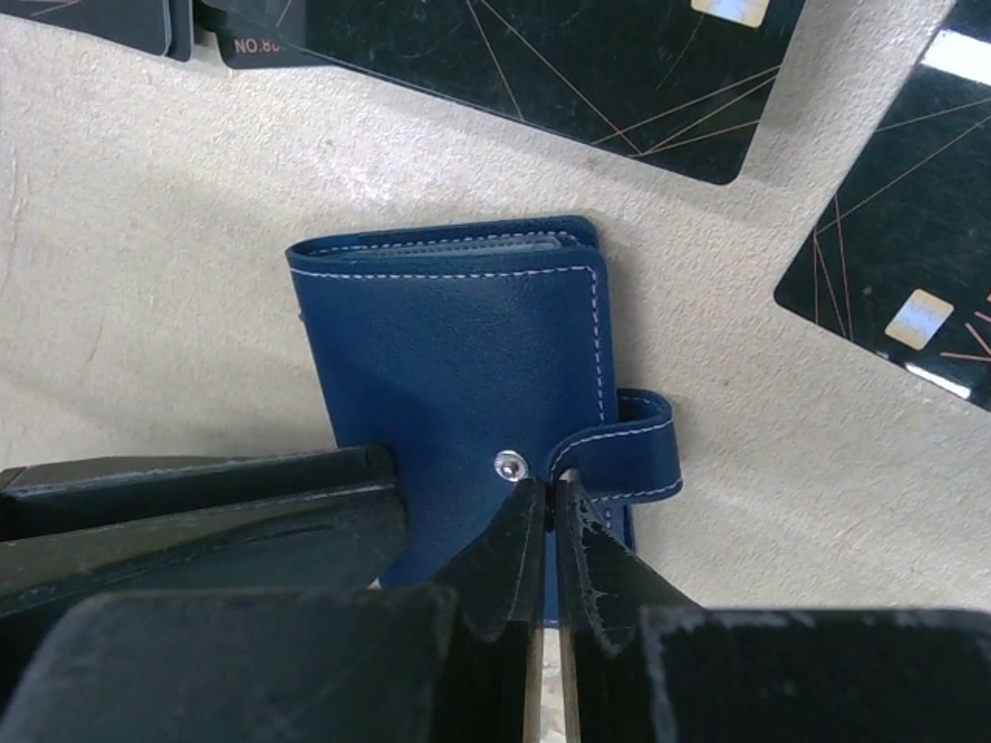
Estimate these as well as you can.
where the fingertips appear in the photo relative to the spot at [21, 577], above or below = above
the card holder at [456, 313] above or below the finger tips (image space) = above
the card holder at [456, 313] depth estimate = 14 centimeters
